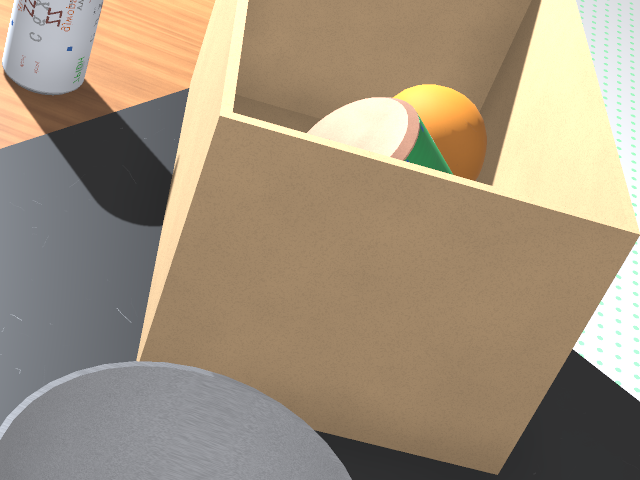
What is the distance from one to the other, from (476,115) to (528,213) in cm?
14.1

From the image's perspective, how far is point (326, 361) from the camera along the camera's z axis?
2.179 feet

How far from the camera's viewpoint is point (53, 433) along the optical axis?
58.5cm

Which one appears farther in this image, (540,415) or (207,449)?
(540,415)

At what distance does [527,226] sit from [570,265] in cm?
3.1

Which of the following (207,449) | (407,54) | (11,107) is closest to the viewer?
(207,449)

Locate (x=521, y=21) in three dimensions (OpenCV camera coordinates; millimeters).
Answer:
(132, -143, 875)

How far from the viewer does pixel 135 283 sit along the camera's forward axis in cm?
73.8

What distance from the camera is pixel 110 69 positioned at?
898mm

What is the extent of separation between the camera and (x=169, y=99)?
0.890 meters

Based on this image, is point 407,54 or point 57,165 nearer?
point 57,165

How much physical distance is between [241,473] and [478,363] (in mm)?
132

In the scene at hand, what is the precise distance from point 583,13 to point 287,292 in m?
2.653

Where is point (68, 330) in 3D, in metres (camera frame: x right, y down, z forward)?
(-0.131, 0.047, 0.693)

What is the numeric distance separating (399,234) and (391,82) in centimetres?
30.9

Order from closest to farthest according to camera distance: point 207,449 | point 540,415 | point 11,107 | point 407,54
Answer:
1. point 207,449
2. point 540,415
3. point 11,107
4. point 407,54

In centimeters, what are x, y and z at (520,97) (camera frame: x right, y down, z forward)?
(12.5, -8.9, 83.3)

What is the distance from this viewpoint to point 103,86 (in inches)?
34.62

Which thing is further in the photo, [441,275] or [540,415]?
[540,415]

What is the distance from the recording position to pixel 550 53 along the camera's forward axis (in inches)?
31.37

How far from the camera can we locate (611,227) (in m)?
0.609

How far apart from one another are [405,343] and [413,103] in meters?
0.145

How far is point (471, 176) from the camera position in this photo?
735mm
